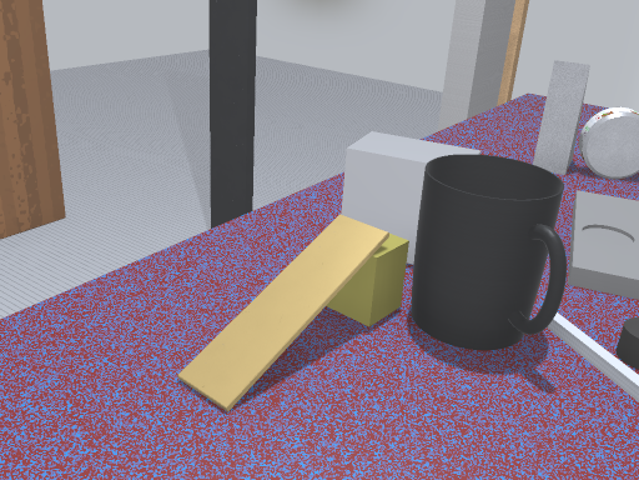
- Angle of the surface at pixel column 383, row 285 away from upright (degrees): 0
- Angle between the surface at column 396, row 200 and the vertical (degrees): 0
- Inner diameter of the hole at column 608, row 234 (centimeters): 4.6
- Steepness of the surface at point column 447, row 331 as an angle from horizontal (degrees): 85
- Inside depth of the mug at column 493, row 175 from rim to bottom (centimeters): 10.6
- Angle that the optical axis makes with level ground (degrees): 25
